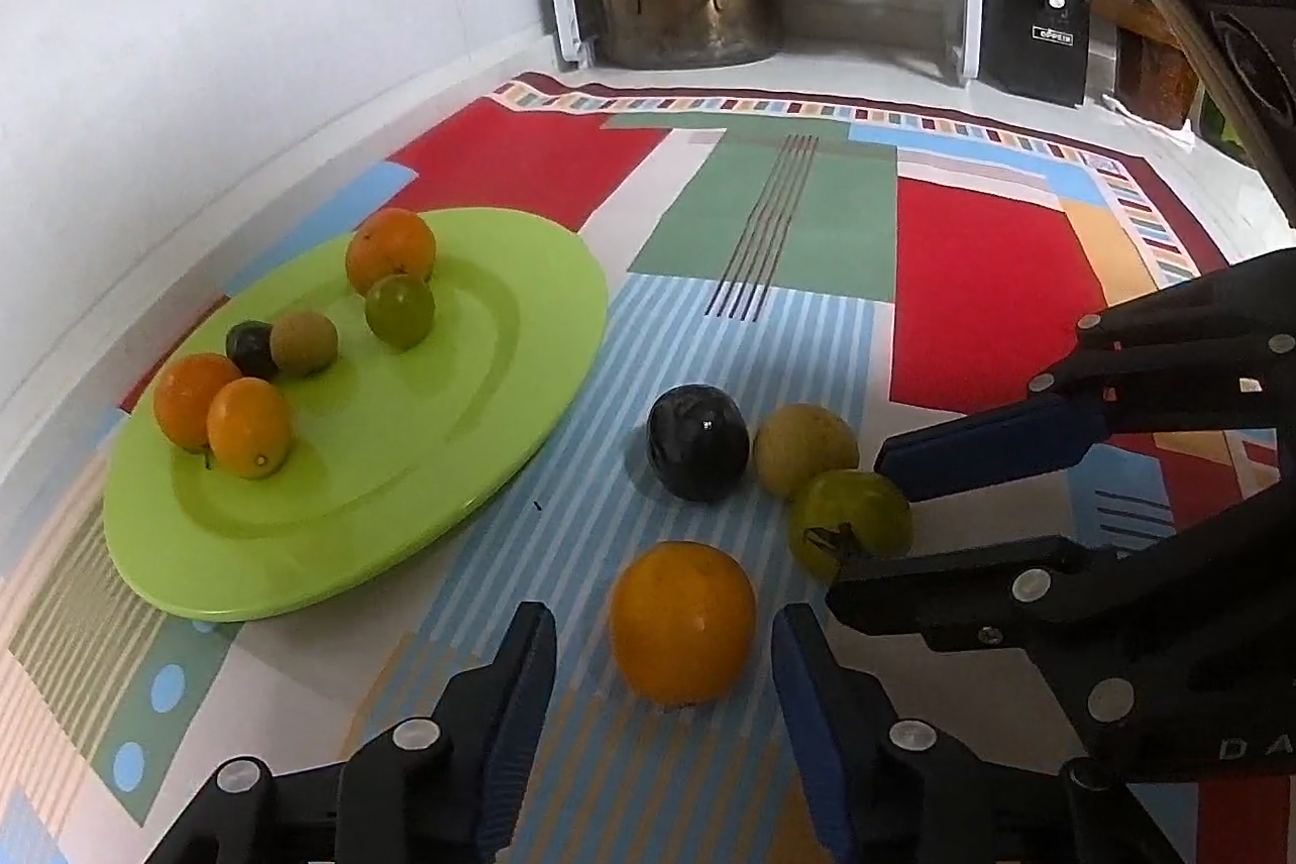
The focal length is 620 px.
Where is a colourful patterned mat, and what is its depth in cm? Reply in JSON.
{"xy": [984, 282], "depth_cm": 22.8}
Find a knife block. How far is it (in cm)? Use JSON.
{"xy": [1045, 29], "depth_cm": 38.1}
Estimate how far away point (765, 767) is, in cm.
12.0
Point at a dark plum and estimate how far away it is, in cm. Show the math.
Position in the image: (698, 440)
Opposite edges: (697, 384), (697, 503)
Size in the image = 503 - 384 = 119 px
Physical size ≈ 3.1 cm
Depth = focal length × physical size / size in the image = 620 × 3.1 / 119 = 16.2 cm
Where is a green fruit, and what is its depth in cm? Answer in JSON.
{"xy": [850, 521], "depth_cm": 13.2}
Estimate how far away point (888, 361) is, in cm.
19.9
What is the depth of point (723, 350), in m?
0.210
